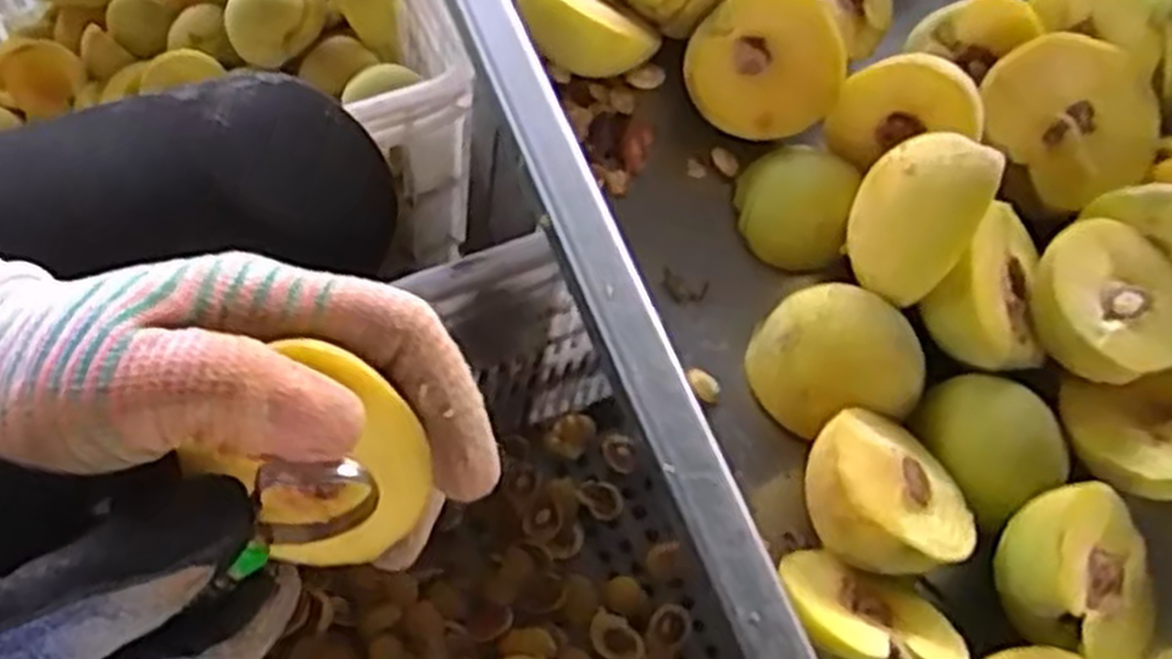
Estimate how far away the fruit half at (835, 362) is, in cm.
38.2
